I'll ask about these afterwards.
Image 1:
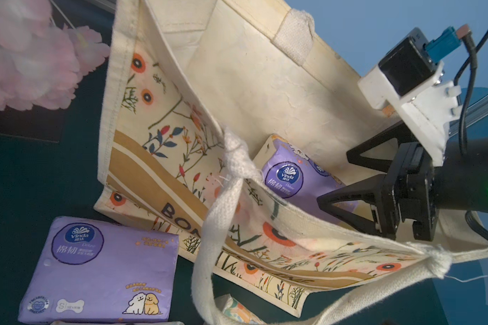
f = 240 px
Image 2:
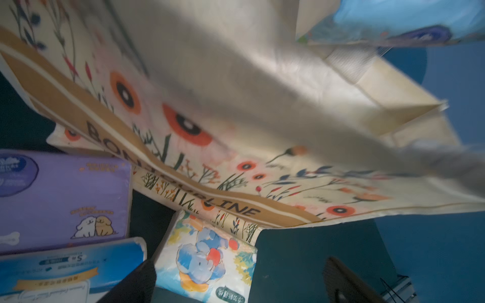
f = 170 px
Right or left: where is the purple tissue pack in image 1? left
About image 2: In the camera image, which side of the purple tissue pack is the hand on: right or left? right
